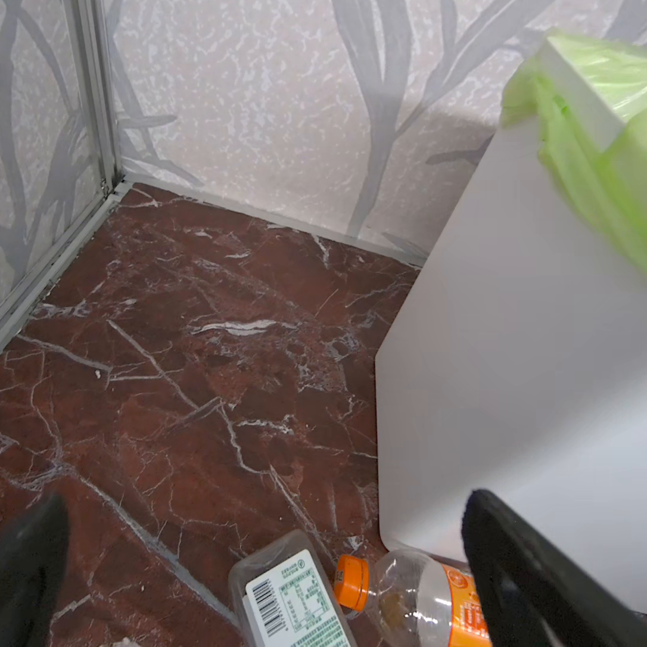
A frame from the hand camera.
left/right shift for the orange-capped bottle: Right by 4 inches.
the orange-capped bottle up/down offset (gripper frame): Down by 9 inches.
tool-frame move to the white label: Right by 1 inch, then down by 9 inches, then forward by 4 inches.
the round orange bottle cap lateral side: Right.
